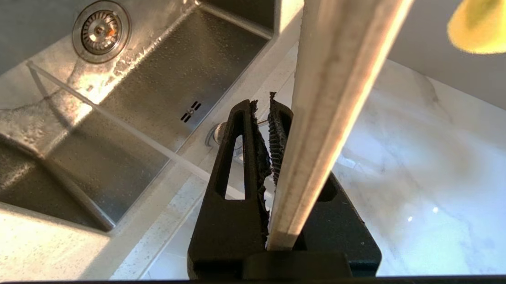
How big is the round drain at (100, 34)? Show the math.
True size ~ 11.0 cm
Edge pixels: (100, 1), (100, 62)
Size in pixels = 62 - 1 = 61 px
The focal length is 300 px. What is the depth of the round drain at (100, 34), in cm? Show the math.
Distance = focal length * true size / size in pixels = 300 * 11.0 / 61 = 54.1 cm
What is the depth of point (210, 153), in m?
0.592
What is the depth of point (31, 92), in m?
0.463
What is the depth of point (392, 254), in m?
0.520
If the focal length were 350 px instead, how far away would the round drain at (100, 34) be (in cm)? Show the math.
Distance = focal length * true size / size in pixels = 350 * 11.0 / 61 = 63.1 cm
